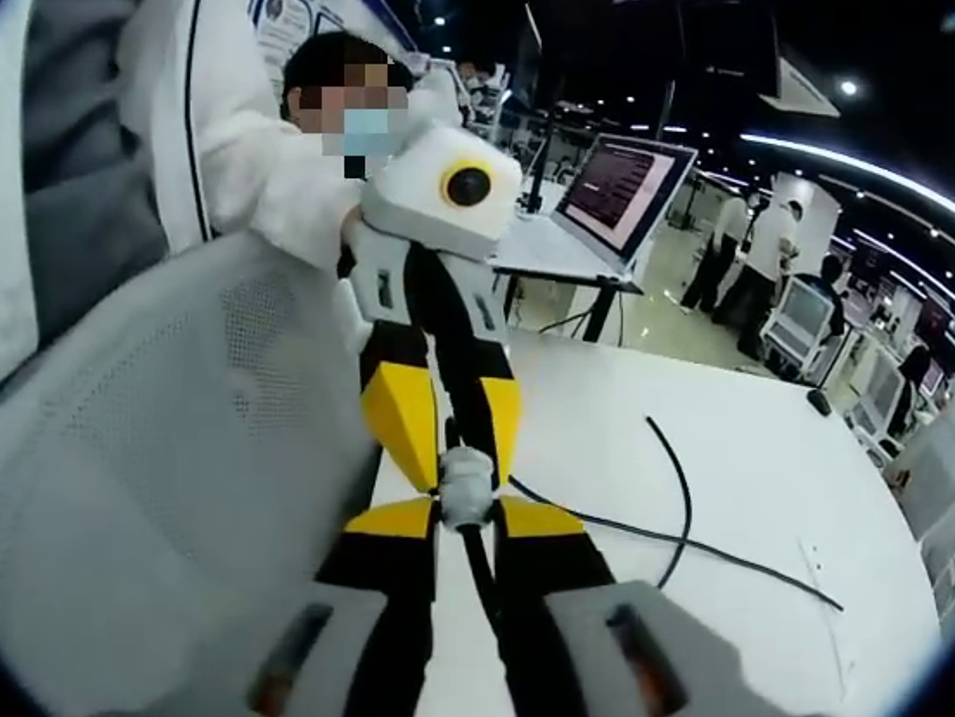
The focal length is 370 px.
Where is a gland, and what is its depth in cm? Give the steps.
Location: (464, 485)
Edge pixels: (438, 490), (492, 482)
Apparent size = √((492 − 438)² + (490 − 482)²) = 55 px
Real size ≈ 1.9 cm
Depth = focal length × real size / apparent size = 370 × 1.9 / 55 = 12.8 cm
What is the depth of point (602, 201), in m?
0.643
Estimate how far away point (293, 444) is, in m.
0.260
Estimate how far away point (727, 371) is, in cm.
69.3
